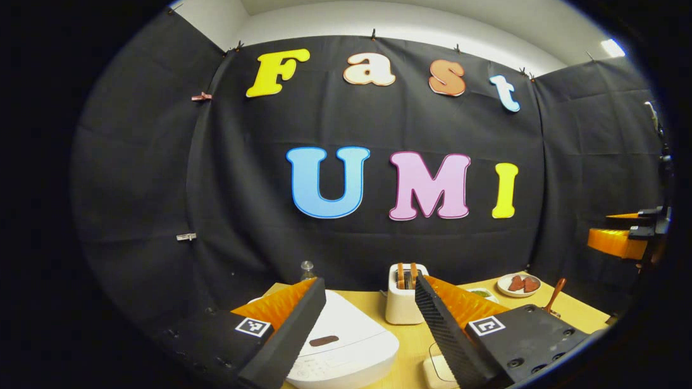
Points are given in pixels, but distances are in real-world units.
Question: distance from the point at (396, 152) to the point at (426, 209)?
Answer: 11.3 in.

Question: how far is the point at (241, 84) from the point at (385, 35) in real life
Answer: 32.2 in.

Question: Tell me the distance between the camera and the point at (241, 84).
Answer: 30.2 in.

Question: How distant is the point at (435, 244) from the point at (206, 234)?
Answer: 40.0 in.

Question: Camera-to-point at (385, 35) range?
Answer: 30.1 in.

